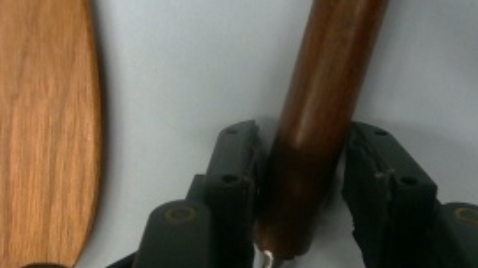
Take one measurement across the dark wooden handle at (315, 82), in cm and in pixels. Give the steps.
True span ≈ 1.5 cm
Edges: (292, 76), (357, 95)
Apparent span = √((357 − 292)² + (95 − 76)²) = 68 px
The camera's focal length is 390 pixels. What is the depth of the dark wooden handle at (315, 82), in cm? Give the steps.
Depth = focal length × true span / apparent span = 390 × 1.5 / 68 = 8.6 cm
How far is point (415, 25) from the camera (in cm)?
10.3
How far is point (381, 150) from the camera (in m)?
0.081
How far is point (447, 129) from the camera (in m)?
0.109
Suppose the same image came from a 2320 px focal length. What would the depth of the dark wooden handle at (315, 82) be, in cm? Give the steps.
Depth = focal length × true span / apparent span = 2320 × 1.5 / 68 = 51.2 cm
